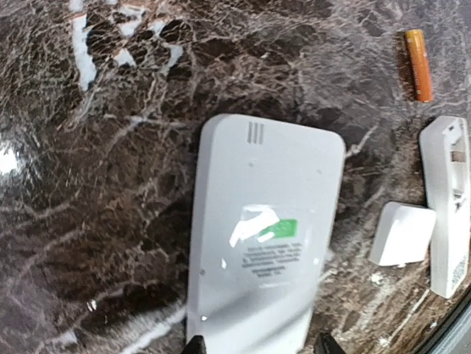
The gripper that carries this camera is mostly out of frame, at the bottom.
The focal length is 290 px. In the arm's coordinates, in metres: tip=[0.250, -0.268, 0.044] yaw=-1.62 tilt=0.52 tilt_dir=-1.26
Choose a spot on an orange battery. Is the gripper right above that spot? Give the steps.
Orange battery: pixel (413, 36)
Spot straight below the gripper: (243, 323)
Offset right in the picture ≈ 0.112 m
Offset up in the picture ≈ 0.127 m
Picture right, in the arm's axes = (cos(yaw), sin(yaw)) = (cos(-1.62), sin(-1.62)) = (-0.049, -0.999)
Picture up, in the arm's axes = (-sin(yaw), cos(yaw)) = (0.999, -0.049)
Move = offset right × picture right + offset up × picture up = 0.112 × (-0.049, -0.999) + 0.127 × (0.999, -0.049) = (0.121, -0.118) m
Goal = tip + move = (0.250, -0.268) + (0.121, -0.118) = (0.371, -0.386) m
Length of the move = √(0.121² + (-0.118)²) = 0.169 m
Lined up (within 0.02 m)? 0.169 ≥ 0.02, so no
